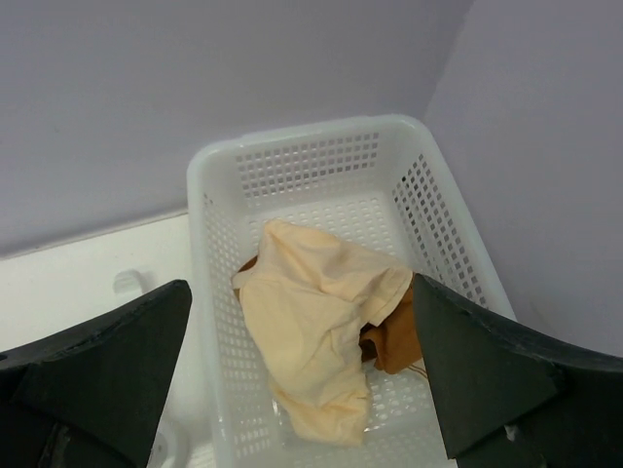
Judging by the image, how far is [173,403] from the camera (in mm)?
390

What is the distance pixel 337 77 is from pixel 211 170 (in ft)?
0.523

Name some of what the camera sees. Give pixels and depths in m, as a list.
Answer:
- white basket (293, 141): 0.419 m

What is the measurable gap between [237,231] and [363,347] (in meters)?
0.197

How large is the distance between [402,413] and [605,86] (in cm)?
33.0

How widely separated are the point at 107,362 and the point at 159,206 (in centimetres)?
41.4

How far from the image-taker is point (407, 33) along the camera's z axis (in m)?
0.350

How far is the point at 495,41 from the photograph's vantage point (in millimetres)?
313

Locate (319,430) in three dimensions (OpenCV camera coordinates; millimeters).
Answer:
(6, 183, 364)

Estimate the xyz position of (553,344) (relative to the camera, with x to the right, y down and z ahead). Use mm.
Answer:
(51, 23, 82)

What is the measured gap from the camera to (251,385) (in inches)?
14.58

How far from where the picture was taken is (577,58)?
249mm

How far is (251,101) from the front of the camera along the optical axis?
37.0cm

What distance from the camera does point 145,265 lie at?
0.455 m

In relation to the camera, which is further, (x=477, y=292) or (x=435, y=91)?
(x=435, y=91)

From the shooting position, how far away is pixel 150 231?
1.559 ft

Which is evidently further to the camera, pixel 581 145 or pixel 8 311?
pixel 8 311

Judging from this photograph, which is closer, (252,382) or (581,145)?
(581,145)
